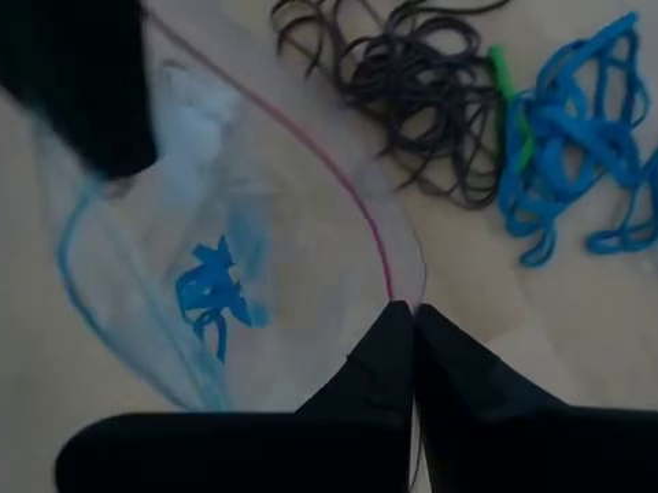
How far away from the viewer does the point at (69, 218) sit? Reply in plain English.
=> 266 mm, roughly.
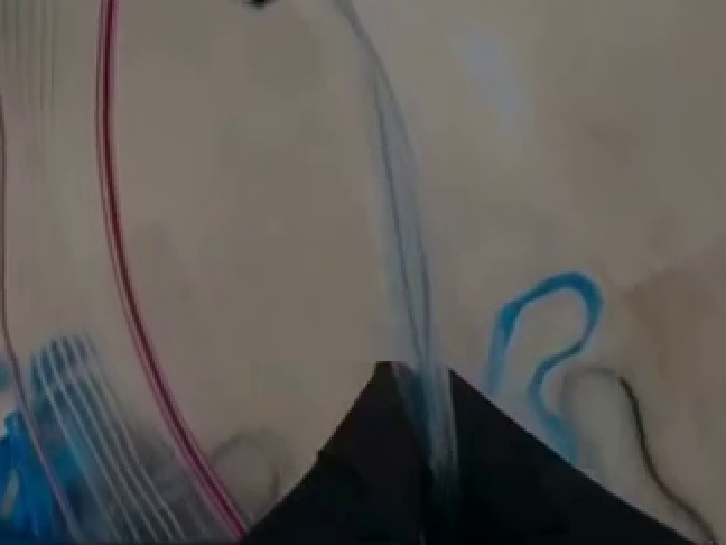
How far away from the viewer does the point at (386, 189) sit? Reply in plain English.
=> 249 mm, roughly.
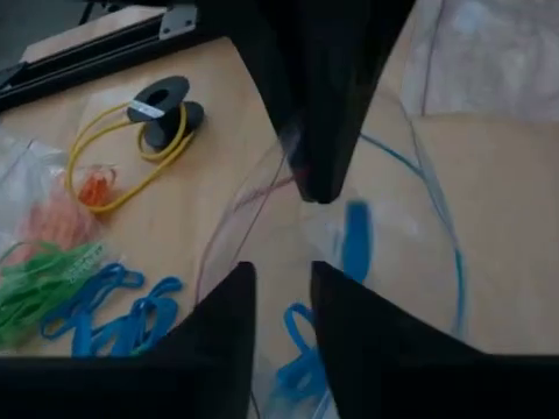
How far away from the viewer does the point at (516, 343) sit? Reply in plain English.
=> 205 mm, roughly.
